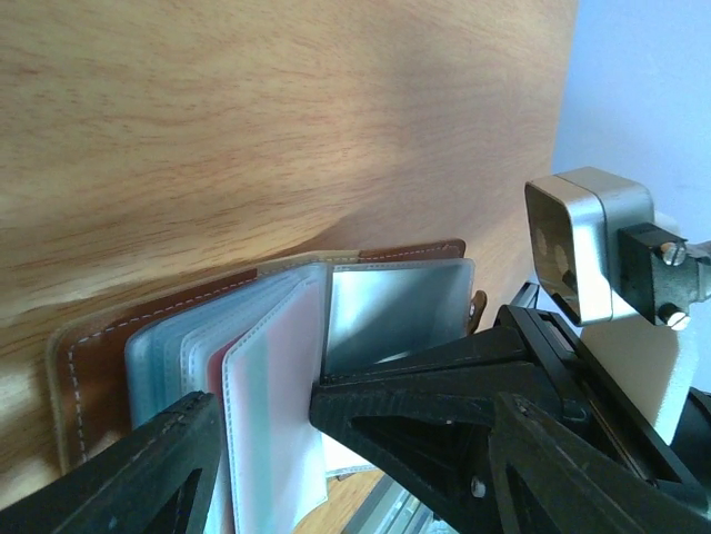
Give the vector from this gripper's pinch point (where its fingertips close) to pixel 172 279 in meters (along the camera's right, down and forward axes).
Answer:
(-0.044, -0.030, 0.010)

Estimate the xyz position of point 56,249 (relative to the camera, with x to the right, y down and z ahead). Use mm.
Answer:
(-56, -3, 82)

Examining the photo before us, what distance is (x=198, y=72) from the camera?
0.10m

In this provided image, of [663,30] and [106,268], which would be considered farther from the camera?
[663,30]

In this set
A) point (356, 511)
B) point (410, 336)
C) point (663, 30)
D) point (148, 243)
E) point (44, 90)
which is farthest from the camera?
point (663, 30)

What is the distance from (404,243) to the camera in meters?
0.22

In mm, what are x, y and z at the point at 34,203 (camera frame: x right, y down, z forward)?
(-57, -11, 78)

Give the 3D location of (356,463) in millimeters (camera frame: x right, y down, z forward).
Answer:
(2, 83, 181)

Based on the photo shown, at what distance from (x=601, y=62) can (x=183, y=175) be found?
59.5 centimetres

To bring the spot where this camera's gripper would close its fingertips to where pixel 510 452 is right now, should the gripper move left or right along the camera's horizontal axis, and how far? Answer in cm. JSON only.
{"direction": "right", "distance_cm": 3.2}

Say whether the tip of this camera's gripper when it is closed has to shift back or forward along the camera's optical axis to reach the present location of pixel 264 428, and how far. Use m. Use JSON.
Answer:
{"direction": "forward", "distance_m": 0.025}

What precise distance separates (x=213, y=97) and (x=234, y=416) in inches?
3.05

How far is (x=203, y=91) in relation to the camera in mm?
103

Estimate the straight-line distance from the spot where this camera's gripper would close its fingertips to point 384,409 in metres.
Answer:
0.05

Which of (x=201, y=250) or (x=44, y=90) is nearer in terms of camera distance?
(x=44, y=90)

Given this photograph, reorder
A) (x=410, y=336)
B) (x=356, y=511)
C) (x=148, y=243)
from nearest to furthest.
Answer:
(x=148, y=243) → (x=410, y=336) → (x=356, y=511)

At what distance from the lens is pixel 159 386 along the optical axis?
9.3 centimetres

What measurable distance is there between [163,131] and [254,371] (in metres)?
0.06

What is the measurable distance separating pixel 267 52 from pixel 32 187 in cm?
6.8

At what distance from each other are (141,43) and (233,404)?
0.267 ft

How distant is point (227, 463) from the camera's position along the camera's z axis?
0.344 ft

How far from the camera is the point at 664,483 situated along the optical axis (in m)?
0.11

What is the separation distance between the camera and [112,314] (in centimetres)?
9.3

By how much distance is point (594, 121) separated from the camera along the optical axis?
0.55 meters

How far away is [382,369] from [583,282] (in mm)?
73

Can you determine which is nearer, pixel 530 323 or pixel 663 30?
pixel 530 323

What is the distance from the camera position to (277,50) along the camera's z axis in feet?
0.39
